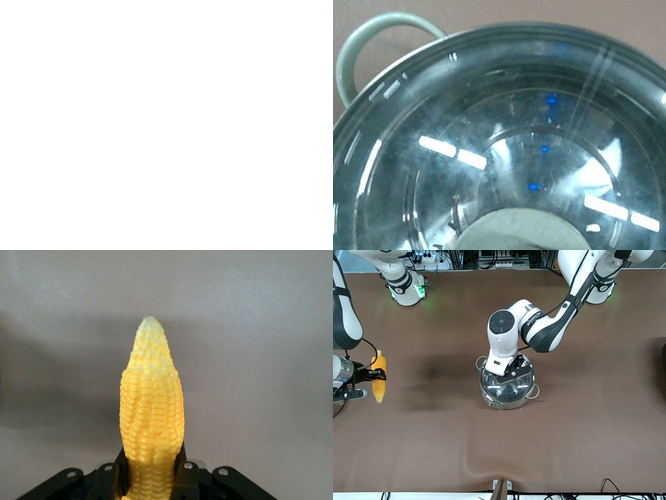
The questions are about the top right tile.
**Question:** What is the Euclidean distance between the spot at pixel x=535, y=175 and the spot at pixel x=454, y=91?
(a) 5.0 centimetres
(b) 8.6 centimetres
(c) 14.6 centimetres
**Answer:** (b) 8.6 centimetres

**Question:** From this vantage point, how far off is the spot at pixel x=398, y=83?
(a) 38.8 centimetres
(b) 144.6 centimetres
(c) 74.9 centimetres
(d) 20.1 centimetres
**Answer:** (d) 20.1 centimetres

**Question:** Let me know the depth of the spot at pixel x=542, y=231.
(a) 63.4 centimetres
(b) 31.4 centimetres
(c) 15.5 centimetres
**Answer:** (c) 15.5 centimetres

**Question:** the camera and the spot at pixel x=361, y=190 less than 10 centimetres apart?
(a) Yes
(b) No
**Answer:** (b) No

